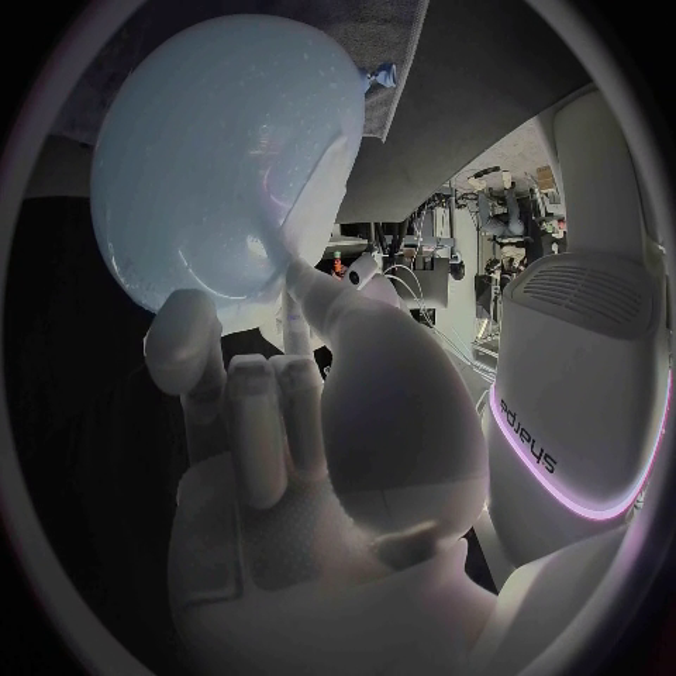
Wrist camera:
Taking depth into account, pixel [406, 145] and pixel [416, 257] are 1.24 metres apart.
Taking depth into account, pixel [426, 261] and pixel [338, 257] are 0.97 metres apart.
Taking depth into account, pixel [434, 264] and pixel [476, 386] are 1.12 metres apart.
